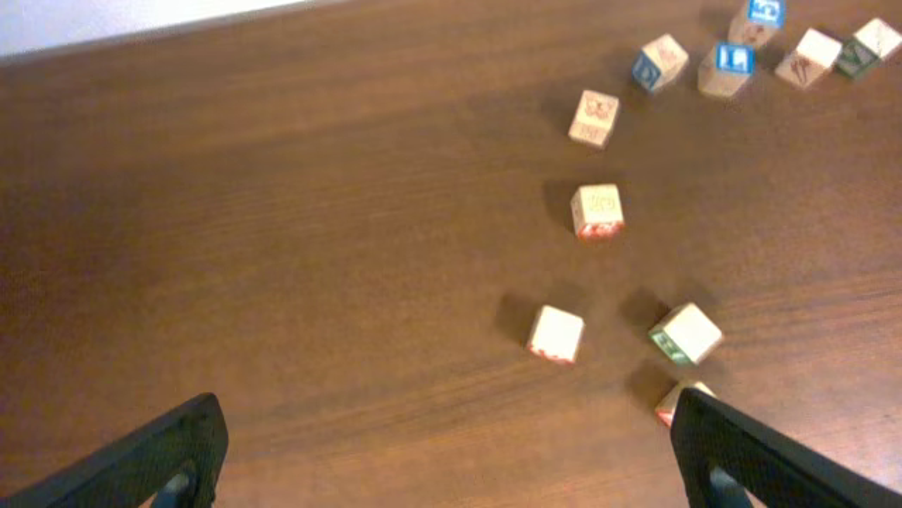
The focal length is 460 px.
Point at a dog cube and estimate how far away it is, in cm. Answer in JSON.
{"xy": [687, 336], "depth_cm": 32.4}
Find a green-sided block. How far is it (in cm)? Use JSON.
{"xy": [856, 61], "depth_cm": 40.7}
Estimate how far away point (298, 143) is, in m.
0.41
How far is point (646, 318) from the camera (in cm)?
35.8
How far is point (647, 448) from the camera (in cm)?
33.0
